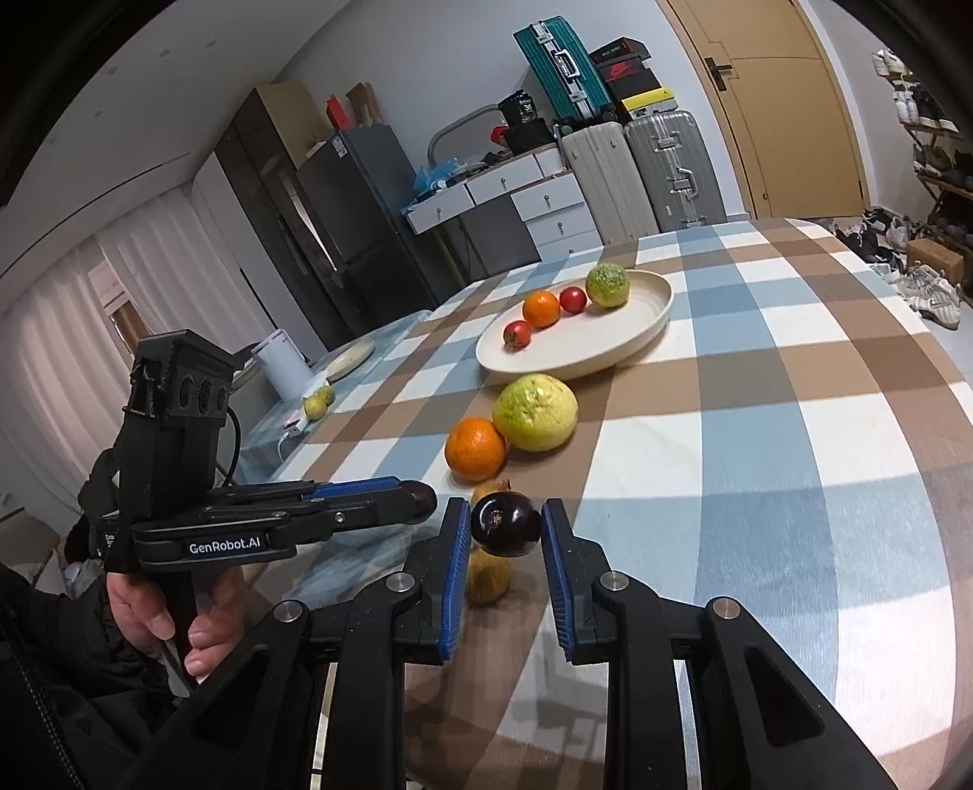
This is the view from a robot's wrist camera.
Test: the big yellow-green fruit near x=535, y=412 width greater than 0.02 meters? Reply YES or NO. YES
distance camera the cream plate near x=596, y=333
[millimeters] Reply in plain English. The cream plate near x=596, y=333 has a depth from the camera of 336 millimeters.
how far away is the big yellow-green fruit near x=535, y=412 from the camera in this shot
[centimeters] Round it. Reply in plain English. From the lens, the big yellow-green fruit near x=535, y=412 is about 22 centimeters away.
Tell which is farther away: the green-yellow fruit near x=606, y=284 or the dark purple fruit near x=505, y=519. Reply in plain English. Of the green-yellow fruit near x=606, y=284 and the dark purple fruit near x=505, y=519, the more distant from the viewpoint is the green-yellow fruit.
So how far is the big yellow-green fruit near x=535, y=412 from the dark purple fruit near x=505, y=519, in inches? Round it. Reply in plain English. Straight-line distance, the big yellow-green fruit near x=535, y=412 to the dark purple fruit near x=505, y=519: 4 inches.
